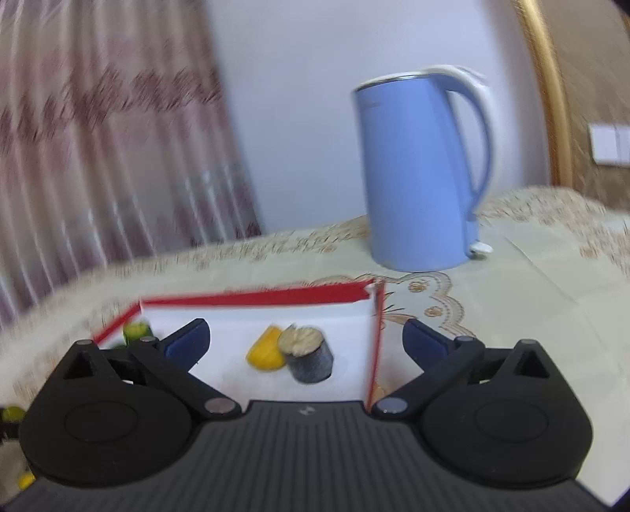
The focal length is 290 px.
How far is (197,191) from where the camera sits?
1.233 metres

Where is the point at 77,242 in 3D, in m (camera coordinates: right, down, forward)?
(-0.849, -0.025, 0.847)

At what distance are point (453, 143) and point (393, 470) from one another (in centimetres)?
32.2

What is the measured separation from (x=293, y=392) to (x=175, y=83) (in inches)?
53.12

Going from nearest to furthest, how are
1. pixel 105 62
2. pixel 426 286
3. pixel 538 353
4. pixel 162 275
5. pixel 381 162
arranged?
pixel 538 353 < pixel 426 286 < pixel 381 162 < pixel 162 275 < pixel 105 62

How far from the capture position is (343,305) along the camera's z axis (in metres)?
0.269

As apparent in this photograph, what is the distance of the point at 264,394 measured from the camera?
0.203 m

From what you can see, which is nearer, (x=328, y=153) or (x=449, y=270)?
(x=449, y=270)

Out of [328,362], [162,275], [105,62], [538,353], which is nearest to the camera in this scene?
[538,353]

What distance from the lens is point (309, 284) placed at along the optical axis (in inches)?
14.42

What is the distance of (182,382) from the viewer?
6.3 cm

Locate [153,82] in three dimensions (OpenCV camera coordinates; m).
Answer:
(-0.658, -0.722, 0.994)

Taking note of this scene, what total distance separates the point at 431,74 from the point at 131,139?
1.077 m

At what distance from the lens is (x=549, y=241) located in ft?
0.950

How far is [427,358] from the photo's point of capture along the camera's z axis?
10.4 cm

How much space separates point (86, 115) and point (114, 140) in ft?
0.614

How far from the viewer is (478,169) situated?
79.9cm

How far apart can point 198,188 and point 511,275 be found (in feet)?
4.067

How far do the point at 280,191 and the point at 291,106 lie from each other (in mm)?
384

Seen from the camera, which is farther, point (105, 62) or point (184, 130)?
point (184, 130)

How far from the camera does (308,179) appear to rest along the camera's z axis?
1182 mm

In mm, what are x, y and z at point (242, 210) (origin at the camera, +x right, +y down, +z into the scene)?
(-312, -191, 1416)

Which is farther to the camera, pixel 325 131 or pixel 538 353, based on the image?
pixel 325 131
